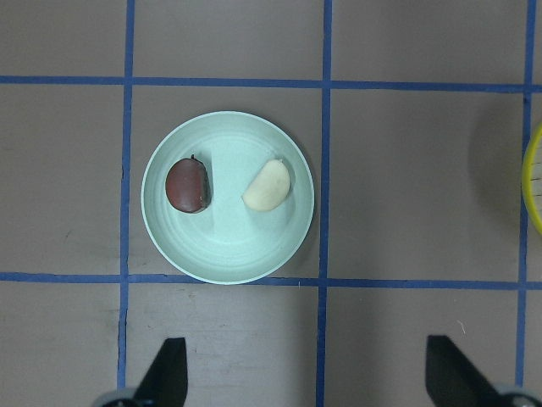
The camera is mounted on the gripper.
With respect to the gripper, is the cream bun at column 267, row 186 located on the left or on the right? Left
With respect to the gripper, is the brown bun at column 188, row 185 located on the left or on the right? Left
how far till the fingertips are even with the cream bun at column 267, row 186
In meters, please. About 0.286 meters
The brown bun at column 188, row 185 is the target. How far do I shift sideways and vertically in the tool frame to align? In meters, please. Left: 0.107 meters, up: 0.050 meters
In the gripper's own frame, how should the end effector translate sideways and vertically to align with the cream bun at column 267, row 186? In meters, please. Left: 0.020 meters, up: 0.048 meters
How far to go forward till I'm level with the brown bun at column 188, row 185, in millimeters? About 282 millimeters
